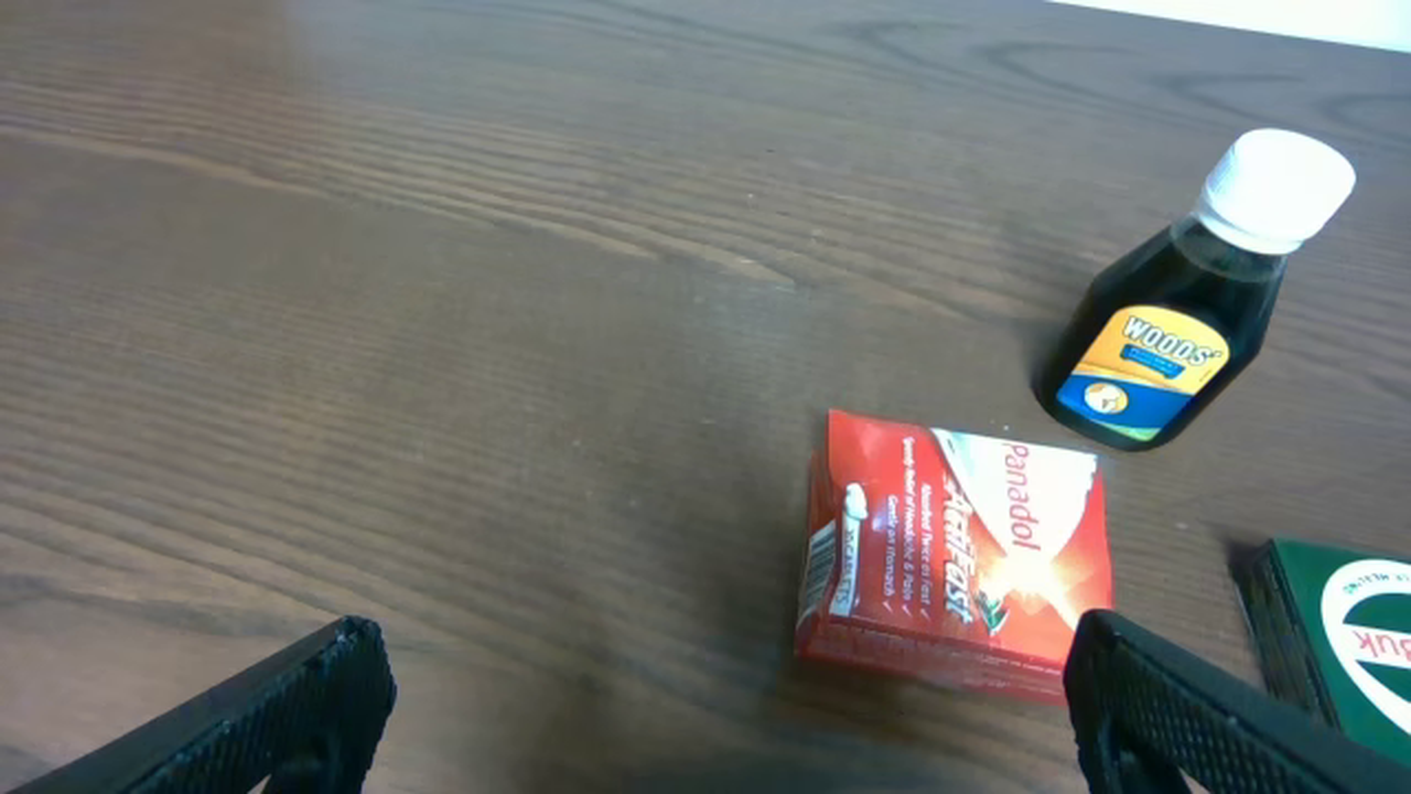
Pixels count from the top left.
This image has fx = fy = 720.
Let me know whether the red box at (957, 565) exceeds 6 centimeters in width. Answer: yes
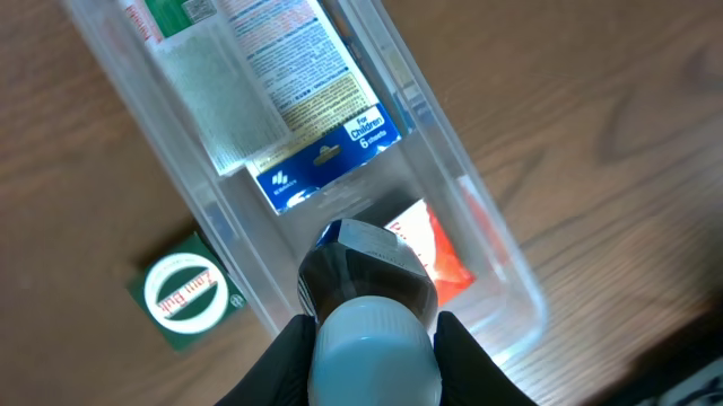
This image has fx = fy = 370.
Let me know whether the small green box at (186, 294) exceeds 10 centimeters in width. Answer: no
